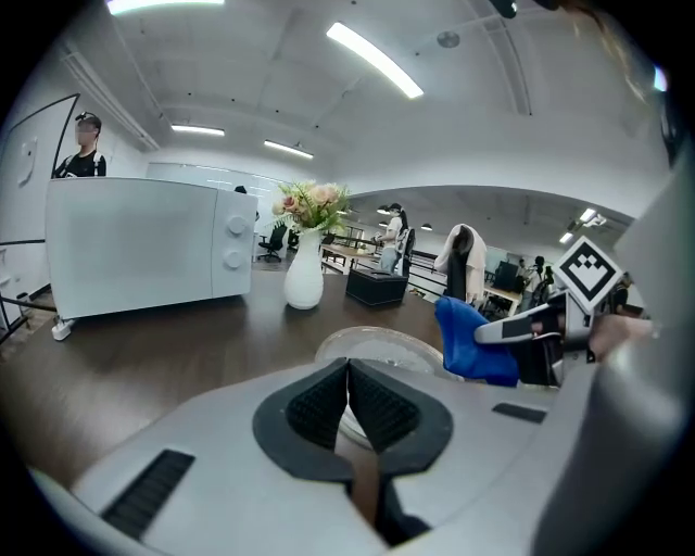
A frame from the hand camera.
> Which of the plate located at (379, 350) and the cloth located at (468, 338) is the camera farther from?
plate
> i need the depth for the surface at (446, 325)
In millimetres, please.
207
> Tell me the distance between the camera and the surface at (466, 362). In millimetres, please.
167
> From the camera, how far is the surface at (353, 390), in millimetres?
96
